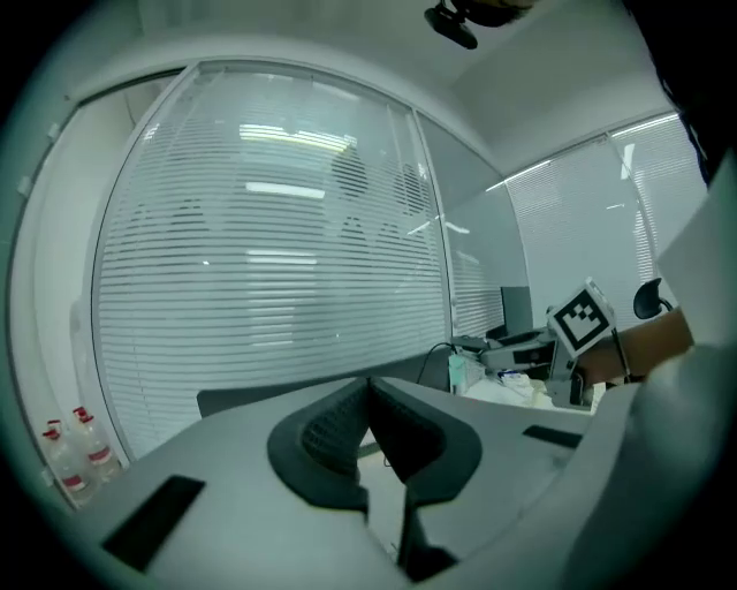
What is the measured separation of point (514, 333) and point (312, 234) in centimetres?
105.4

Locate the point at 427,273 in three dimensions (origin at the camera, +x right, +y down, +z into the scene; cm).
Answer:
(25.4, -8.8, 72.7)

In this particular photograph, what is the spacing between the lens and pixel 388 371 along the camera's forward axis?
521mm

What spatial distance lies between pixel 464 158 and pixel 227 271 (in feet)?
5.39

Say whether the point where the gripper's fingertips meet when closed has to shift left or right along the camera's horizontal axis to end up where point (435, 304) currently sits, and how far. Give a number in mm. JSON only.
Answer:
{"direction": "right", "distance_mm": 283}

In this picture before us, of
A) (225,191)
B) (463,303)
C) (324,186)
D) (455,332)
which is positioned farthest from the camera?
(463,303)

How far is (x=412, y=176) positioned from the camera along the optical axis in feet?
2.50

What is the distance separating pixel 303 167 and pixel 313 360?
0.65 m

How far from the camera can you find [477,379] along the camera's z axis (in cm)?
77.8

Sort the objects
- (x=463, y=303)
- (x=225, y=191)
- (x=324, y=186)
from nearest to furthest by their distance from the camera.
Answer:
(x=225, y=191) → (x=324, y=186) → (x=463, y=303)

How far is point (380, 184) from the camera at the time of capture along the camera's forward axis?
663mm

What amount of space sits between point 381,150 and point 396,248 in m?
0.51

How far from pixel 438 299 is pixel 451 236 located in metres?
0.36

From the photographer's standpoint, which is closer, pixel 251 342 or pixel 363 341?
pixel 251 342

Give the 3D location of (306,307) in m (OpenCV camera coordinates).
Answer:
(-0.181, 0.038, 0.487)

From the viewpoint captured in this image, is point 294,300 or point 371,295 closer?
point 294,300

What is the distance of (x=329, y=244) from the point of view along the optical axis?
1.772 feet

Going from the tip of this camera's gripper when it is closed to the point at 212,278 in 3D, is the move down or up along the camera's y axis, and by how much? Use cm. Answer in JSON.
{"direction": "up", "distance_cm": 9.6}

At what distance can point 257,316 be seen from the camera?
0.42 m

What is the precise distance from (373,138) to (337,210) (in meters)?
0.49

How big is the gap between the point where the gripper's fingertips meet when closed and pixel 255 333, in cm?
44.0

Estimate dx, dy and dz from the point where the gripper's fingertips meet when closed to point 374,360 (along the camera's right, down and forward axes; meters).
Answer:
(0.011, 0.170, 0.454)

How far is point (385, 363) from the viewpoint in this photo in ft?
1.72

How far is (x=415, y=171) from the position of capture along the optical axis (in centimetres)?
77.9

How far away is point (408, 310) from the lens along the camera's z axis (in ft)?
2.15

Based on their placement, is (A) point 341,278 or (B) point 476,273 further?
(B) point 476,273

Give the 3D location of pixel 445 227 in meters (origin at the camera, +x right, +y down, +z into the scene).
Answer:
(0.373, -0.327, 0.783)
